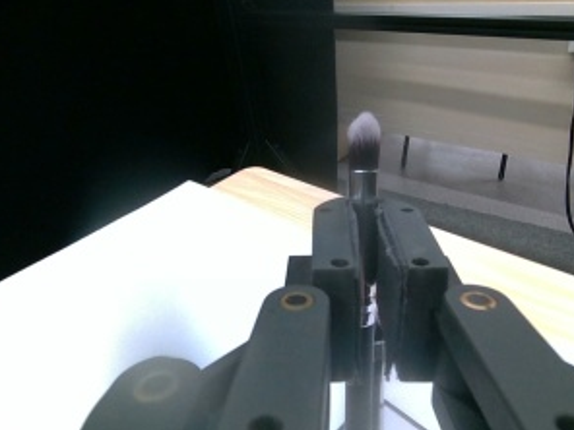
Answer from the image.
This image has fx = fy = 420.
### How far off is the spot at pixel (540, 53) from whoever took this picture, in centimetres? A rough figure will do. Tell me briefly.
Measured from the camera, the spot at pixel (540, 53) is 109 cm away.

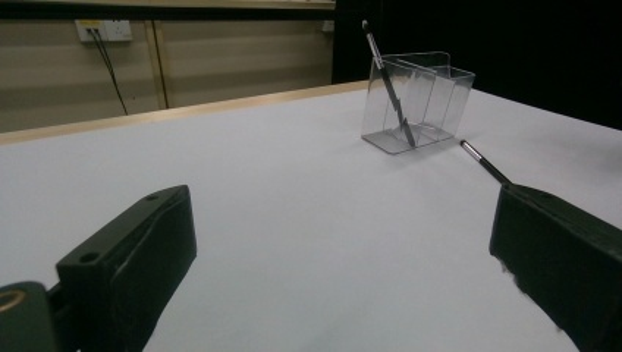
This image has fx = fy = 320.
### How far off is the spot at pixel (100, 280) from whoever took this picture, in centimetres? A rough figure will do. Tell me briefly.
Measured from the camera, the spot at pixel (100, 280) is 5 cm away.

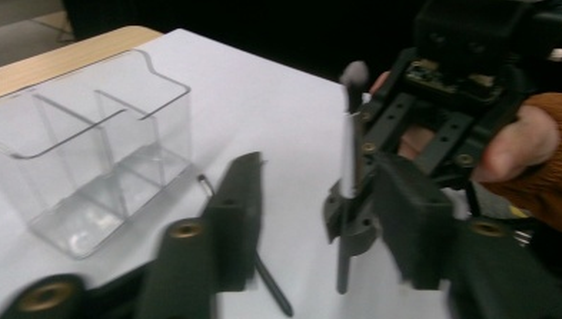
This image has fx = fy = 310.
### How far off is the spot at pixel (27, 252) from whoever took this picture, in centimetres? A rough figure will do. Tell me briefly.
Measured from the camera, the spot at pixel (27, 252) is 22 cm away.

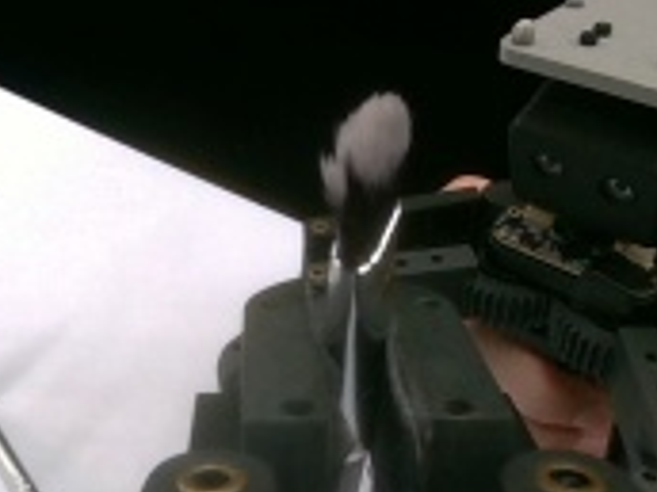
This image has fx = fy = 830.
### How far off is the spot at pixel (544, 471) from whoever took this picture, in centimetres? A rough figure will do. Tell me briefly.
Measured from the camera, the spot at pixel (544, 471) is 7 cm away.

